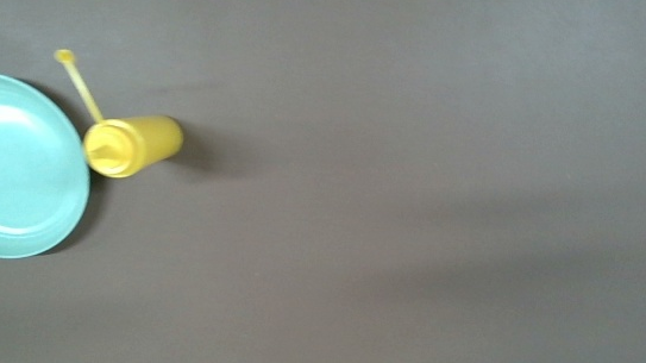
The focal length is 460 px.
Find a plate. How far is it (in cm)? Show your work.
Position in the image: (6, 171)
Edge pixels: (5, 76), (5, 257)
Span in the image = 257 - 76 = 181 px
True span ≈ 19.6 cm
Depth = focal length · true span / span in the image = 460 · 19.6 / 181 = 49.8 cm
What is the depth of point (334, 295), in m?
0.559
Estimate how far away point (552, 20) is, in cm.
48.3
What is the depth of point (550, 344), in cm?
58.0
